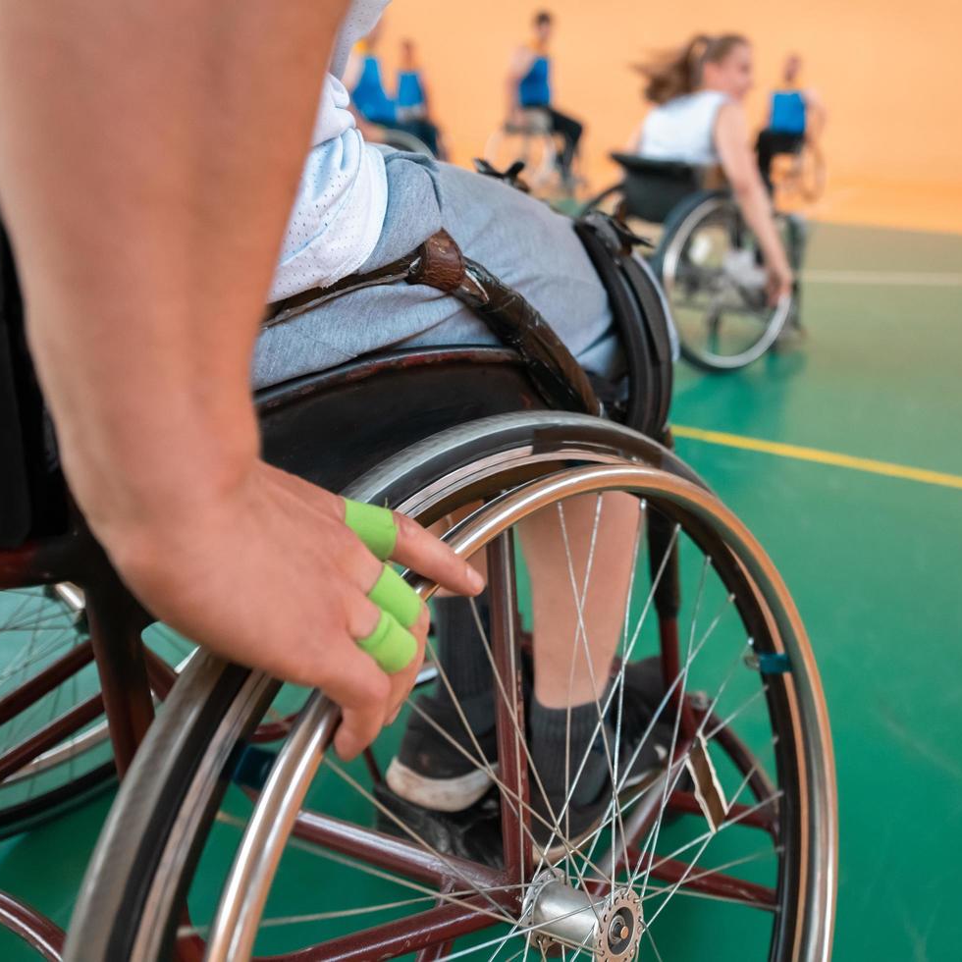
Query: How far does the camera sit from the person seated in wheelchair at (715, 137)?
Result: ~365.0 centimetres
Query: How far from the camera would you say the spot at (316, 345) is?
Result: ~99.7 centimetres
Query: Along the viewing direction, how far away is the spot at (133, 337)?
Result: ~67.3 centimetres
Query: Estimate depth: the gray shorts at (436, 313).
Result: ~106.8 centimetres
